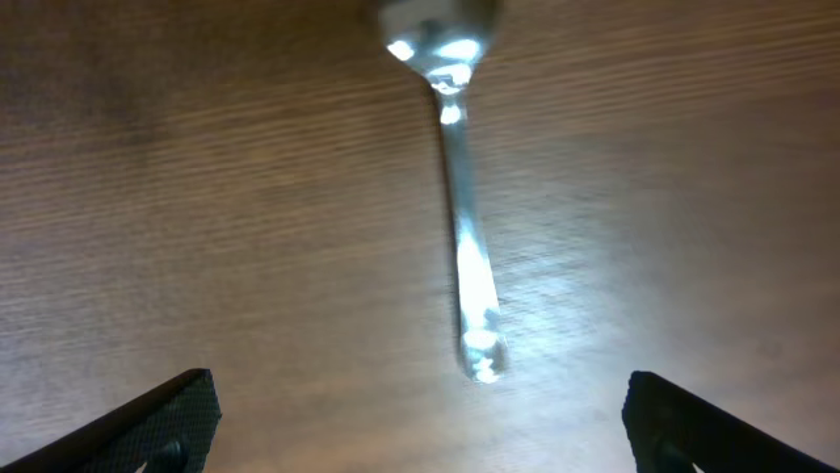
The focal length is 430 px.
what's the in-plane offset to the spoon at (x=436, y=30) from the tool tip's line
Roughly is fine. right by 0 in, then up by 3 in
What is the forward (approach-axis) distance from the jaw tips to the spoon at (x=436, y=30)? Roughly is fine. about 3 in
